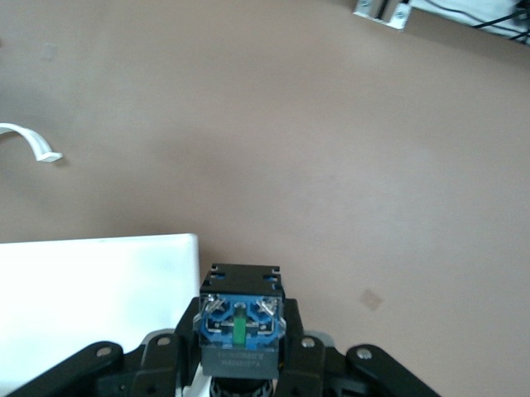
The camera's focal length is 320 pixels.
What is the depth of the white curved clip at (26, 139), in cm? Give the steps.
True size ≈ 10.8 cm
Endpoints: (4, 123), (56, 160)
Apparent size = √((56 − 4)² + (160 − 123)²) = 64 px
Depth = focal length × true size / apparent size = 320 × 10.8 / 64 = 54.0 cm
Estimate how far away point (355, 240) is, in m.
0.502
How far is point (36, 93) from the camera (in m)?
0.573
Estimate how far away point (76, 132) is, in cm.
56.1
